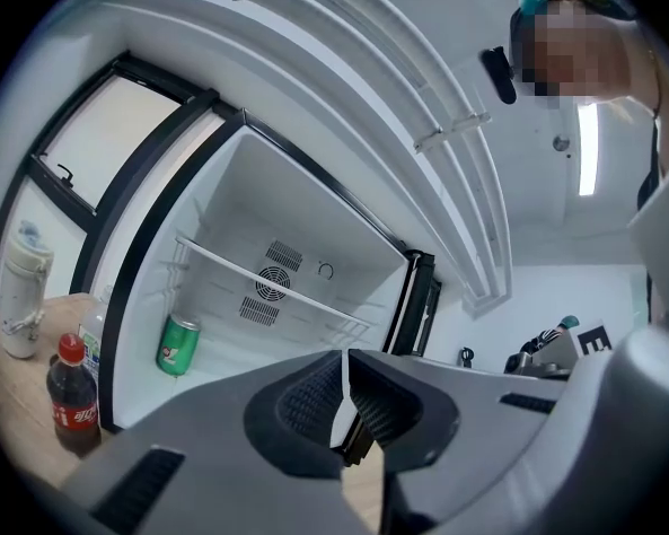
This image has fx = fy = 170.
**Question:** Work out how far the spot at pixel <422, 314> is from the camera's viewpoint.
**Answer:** 30.9 cm

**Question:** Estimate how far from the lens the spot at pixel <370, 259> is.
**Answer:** 37.6 cm

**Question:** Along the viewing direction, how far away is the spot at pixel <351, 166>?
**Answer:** 84.8 cm

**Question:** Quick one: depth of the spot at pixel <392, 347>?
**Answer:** 29.7 cm

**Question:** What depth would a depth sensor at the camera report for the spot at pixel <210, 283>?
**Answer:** 31.7 cm

